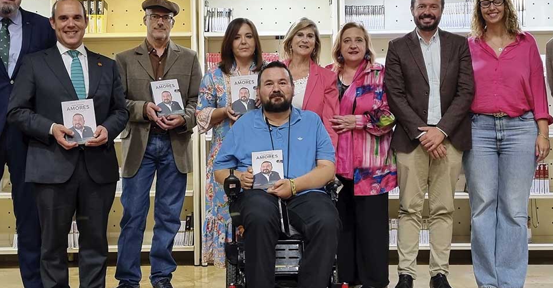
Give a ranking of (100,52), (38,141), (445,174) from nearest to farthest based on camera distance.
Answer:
1. (38,141)
2. (445,174)
3. (100,52)

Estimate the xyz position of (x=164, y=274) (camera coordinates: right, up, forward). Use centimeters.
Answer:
(-69, -80, 382)

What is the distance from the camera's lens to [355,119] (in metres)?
3.74

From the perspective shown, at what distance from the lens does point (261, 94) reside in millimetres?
3227

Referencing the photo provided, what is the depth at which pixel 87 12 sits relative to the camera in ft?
17.2

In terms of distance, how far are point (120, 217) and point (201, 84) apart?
7.81 feet

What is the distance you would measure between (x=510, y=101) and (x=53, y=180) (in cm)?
261

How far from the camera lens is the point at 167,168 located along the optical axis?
3.77m

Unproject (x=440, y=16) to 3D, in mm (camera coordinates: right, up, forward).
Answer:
(1001, 781, 3803)

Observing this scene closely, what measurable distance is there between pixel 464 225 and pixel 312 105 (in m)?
2.56

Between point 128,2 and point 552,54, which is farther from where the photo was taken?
point 128,2

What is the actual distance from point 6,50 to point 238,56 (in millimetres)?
1310

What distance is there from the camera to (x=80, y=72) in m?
3.31

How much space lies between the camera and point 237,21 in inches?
146

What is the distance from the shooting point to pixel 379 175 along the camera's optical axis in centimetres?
382

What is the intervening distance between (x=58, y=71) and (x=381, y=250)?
220 cm

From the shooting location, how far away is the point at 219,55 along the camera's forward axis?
527 centimetres

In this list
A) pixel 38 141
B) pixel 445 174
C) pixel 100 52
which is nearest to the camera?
pixel 38 141

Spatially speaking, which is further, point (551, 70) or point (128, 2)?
point (128, 2)

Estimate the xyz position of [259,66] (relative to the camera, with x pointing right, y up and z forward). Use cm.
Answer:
(-10, 47, 376)

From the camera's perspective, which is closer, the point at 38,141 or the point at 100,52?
the point at 38,141

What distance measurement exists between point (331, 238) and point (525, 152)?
151 cm

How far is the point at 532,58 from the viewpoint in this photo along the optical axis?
12.3ft
